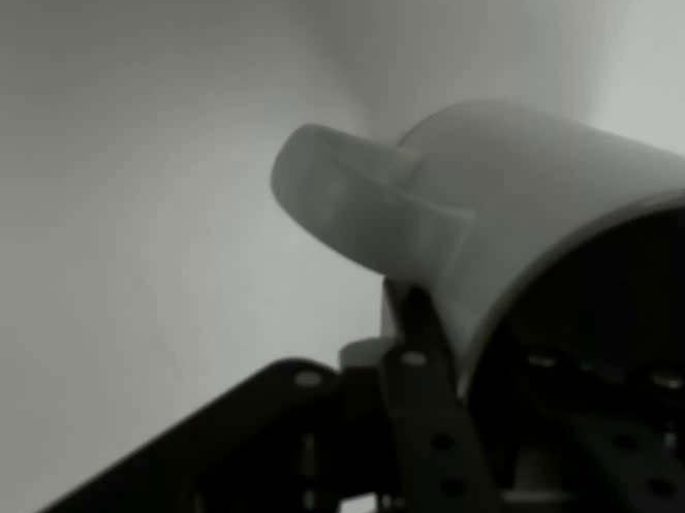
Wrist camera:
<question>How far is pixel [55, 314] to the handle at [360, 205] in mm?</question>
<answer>135 mm.</answer>
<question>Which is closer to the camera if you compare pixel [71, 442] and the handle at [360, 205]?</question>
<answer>The handle at [360, 205].</answer>
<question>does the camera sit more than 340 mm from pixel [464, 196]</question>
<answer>No.</answer>
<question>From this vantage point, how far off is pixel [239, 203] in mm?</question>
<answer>242 mm.</answer>
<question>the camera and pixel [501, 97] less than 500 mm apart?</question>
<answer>Yes.</answer>
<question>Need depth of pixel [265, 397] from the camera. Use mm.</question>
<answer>115 mm.</answer>
